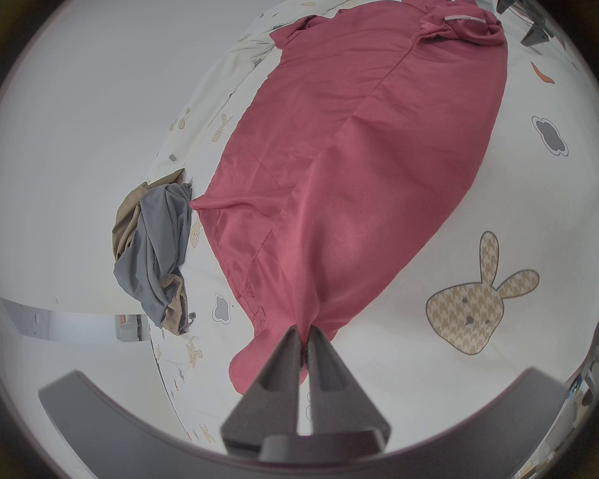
Which one is closer up, the surface at [212, 121] or the surface at [236, 220]?
The surface at [236, 220].

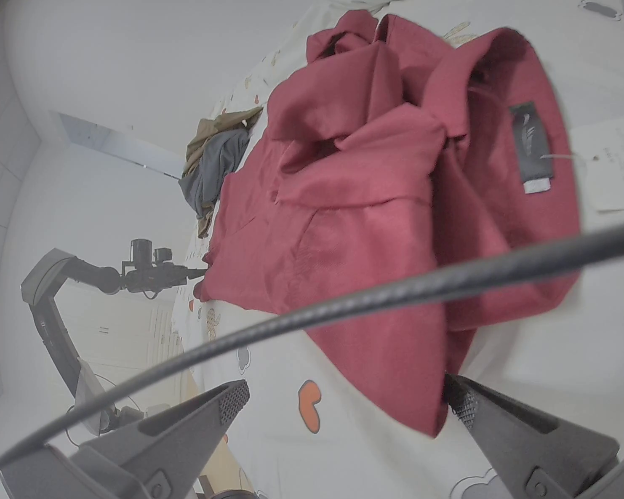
Which one is closer up, the surface at [469, 332] or the surface at [247, 300]?
The surface at [469, 332].

